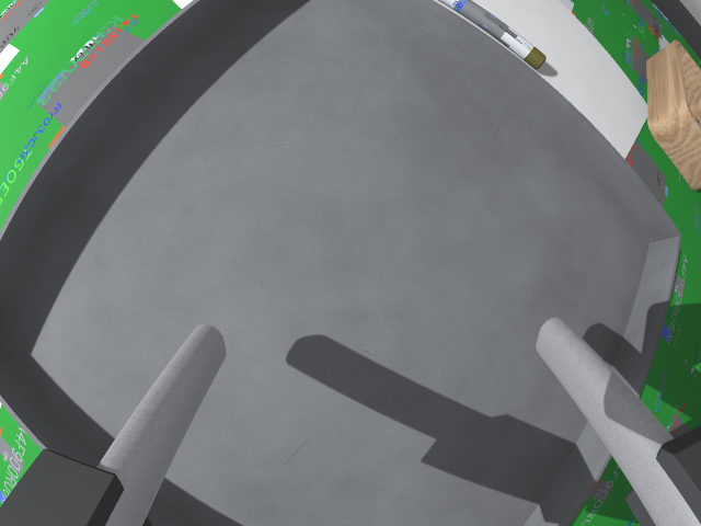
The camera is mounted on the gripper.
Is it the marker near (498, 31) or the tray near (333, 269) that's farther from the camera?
marker
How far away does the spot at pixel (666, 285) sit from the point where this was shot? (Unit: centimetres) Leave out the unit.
14.4
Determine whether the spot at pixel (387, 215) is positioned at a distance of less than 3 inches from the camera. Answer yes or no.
No
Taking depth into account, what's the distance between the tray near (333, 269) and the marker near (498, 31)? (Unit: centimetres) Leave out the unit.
17.9
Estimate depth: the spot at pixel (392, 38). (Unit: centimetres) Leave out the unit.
16.0
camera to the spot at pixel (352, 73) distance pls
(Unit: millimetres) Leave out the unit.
153
